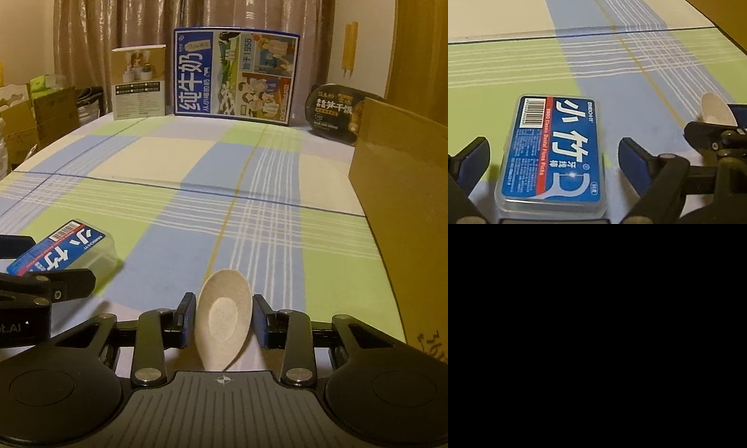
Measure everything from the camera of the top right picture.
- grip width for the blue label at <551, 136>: 4.5 centimetres.
